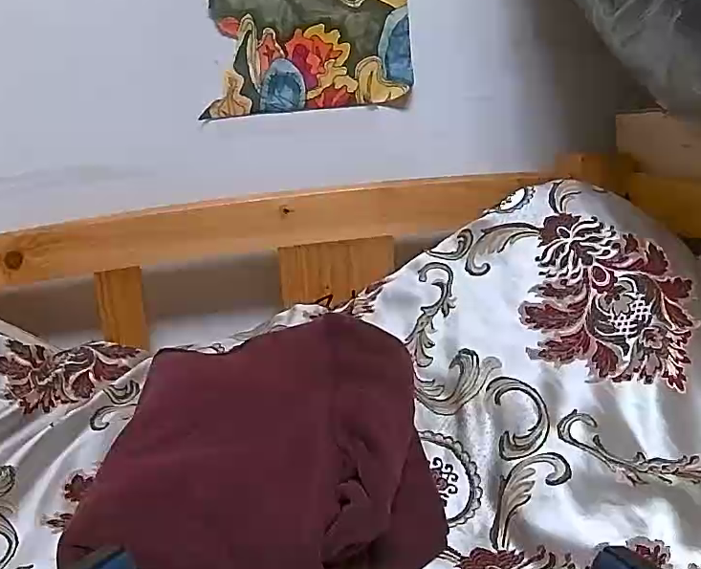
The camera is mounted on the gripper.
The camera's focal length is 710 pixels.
Taking depth into account, the surface at [493, 300] and the surface at [80, 175] are 462 millimeters apart.
From the lens, the surface at [662, 342] is about 479 millimeters away.
Measured from the camera, the surface at [80, 175] is 731 millimeters away.
Measured from the camera, the surface at [493, 300] is 562 millimeters away.
